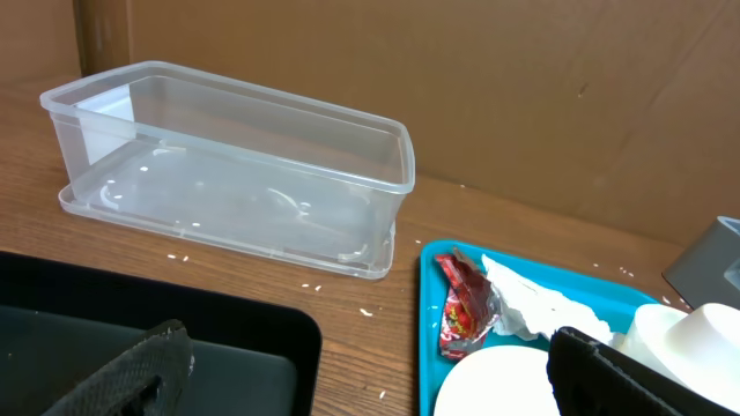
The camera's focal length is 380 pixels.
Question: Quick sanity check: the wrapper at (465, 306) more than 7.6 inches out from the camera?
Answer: yes

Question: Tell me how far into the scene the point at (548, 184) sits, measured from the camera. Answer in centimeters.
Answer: 61.4 centimeters

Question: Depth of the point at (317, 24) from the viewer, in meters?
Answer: 0.546 meters

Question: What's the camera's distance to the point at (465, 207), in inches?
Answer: 21.9 inches

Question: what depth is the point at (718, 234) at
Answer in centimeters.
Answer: 47.3 centimeters

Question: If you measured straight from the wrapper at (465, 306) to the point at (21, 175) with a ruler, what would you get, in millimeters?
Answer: 457 millimeters

